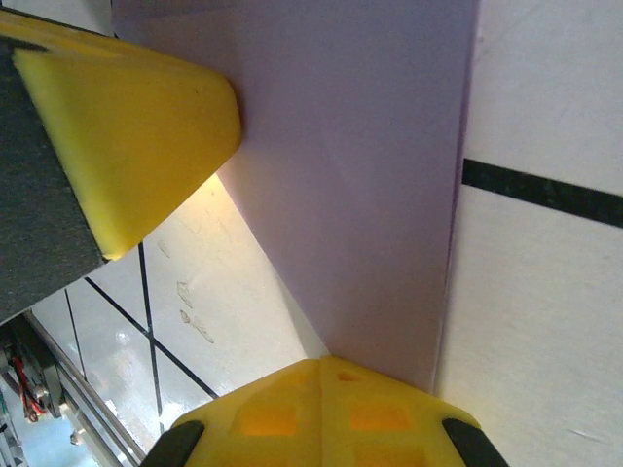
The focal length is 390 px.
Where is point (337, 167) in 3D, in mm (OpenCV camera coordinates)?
(5, -13, 74)

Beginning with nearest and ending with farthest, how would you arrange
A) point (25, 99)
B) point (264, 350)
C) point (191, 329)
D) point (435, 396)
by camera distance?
point (25, 99)
point (435, 396)
point (264, 350)
point (191, 329)

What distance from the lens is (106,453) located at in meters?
0.281

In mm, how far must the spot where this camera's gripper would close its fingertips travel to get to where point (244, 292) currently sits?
31

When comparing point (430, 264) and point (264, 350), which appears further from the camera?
point (264, 350)

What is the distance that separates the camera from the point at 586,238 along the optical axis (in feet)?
0.169

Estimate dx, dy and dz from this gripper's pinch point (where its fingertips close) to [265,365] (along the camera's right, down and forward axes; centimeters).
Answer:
(-1.5, 0.3, 1.8)

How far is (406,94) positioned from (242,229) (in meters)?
0.054

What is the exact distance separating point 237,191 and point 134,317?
10.3cm

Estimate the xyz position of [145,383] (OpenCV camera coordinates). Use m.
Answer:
(-0.080, 0.070, 0.184)

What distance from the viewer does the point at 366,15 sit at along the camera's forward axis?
62 mm

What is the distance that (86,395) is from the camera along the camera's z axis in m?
0.270

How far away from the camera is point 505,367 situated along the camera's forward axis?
6.4cm

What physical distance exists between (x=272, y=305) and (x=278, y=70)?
57 mm

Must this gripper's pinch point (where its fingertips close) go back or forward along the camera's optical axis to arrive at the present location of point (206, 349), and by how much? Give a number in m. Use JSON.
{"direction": "forward", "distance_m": 0.039}

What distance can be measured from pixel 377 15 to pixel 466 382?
0.214 ft

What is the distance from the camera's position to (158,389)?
175mm

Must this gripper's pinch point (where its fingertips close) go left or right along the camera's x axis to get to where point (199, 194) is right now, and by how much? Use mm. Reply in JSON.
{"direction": "left", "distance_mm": 33}

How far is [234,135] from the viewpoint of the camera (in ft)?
0.279

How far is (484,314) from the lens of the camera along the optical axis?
0.210 feet

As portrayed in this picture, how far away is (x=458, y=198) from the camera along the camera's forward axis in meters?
0.061

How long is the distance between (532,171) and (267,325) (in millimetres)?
75

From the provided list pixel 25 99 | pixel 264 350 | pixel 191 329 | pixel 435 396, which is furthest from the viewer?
pixel 191 329

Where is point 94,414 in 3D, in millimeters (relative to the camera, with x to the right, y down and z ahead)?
(-153, 125, 269)

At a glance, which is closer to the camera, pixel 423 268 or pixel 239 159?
pixel 423 268

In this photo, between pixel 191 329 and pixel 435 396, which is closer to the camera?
pixel 435 396

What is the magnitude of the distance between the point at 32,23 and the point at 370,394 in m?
0.096
